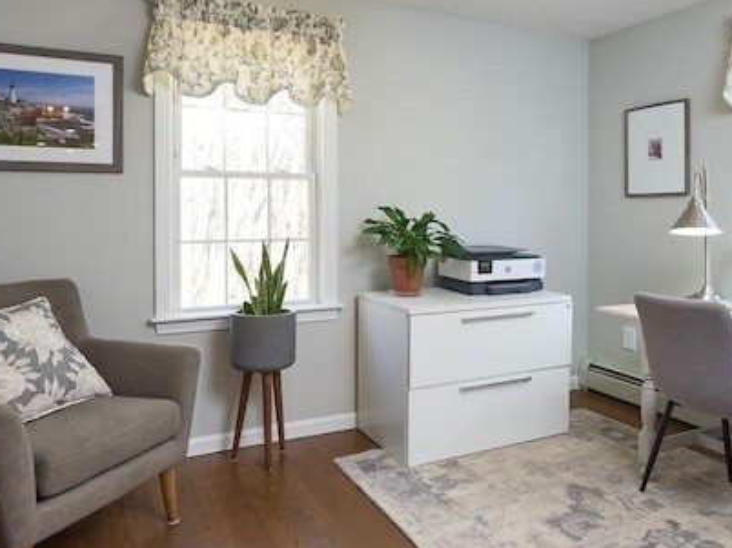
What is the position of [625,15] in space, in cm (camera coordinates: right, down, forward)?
(144, -143, 361)

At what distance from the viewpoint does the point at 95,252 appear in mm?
3092

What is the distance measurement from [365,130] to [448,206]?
639 millimetres

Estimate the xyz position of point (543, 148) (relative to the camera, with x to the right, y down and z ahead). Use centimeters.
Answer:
(109, -77, 404)

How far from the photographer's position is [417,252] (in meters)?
3.32

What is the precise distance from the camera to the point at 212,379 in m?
3.31

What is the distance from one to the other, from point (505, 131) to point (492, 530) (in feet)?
7.76

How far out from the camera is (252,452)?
3301 millimetres

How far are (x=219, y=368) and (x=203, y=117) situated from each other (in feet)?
3.91

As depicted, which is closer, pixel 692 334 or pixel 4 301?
pixel 692 334

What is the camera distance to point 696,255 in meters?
3.39

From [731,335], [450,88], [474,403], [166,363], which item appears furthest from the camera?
[450,88]

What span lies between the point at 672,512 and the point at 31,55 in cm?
314

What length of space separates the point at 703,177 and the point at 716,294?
1.94 feet

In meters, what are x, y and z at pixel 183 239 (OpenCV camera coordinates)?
(-0.85, -0.16, 3.28)

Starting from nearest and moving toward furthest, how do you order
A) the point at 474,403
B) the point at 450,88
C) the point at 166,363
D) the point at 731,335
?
the point at 731,335
the point at 166,363
the point at 474,403
the point at 450,88

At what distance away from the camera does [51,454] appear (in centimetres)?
203

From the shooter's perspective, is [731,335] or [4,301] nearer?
[731,335]

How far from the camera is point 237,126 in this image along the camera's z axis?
336 cm

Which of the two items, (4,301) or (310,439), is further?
(310,439)

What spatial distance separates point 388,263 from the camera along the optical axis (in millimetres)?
3471

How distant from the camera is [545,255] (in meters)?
4.09

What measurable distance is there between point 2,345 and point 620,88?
340 cm
